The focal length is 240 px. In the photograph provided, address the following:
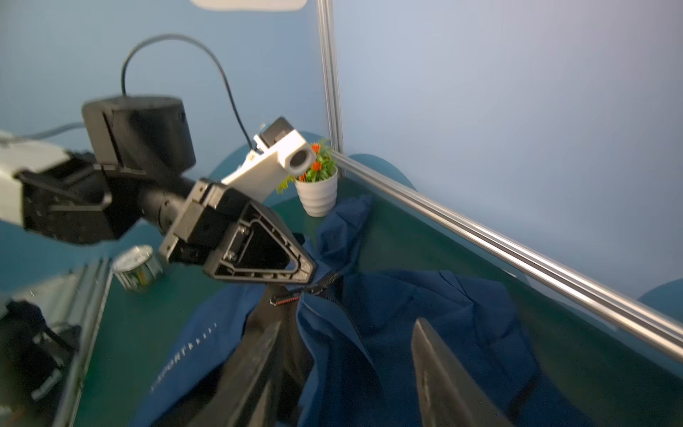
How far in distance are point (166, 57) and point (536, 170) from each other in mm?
828

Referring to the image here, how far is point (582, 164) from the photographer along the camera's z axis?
1.146ft

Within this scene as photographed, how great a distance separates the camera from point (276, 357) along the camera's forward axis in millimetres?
86

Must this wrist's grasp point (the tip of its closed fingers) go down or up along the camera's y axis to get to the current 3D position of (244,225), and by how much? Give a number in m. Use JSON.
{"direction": "up", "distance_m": 0.030}

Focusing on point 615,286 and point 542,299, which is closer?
point 615,286

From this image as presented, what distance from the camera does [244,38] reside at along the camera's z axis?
0.648 m

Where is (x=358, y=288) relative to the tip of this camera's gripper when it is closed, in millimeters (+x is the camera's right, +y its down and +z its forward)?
(26, 85, 293)

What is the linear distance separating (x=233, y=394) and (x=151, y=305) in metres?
0.597

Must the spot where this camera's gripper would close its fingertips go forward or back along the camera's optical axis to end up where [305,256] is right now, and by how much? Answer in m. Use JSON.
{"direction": "forward", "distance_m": 0.097}

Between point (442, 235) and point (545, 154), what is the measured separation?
273 mm

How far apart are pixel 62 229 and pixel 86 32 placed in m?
0.537

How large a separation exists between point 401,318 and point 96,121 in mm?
394

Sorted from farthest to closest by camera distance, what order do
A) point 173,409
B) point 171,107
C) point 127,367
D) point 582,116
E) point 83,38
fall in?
point 83,38
point 127,367
point 582,116
point 173,409
point 171,107

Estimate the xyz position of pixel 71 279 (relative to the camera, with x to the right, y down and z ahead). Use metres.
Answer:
(-0.657, 0.183, 0.577)

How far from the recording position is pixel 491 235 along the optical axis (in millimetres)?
472

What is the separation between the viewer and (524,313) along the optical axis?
414 mm

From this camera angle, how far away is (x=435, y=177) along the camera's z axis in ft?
1.938

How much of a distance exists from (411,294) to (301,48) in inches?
28.13

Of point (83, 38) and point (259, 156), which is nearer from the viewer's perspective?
point (259, 156)

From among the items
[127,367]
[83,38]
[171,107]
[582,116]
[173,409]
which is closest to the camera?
[171,107]

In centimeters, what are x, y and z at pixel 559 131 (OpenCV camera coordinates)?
(32.7, -9.4, 36.1)

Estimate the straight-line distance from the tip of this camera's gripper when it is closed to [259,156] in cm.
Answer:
17.8

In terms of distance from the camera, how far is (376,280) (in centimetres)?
39.2

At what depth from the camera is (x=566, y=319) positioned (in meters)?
0.401

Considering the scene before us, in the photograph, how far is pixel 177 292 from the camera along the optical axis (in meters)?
0.521

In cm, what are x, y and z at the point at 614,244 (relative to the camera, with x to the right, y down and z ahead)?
(39.5, 6.3, 34.7)

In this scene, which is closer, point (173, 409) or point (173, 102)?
point (173, 102)
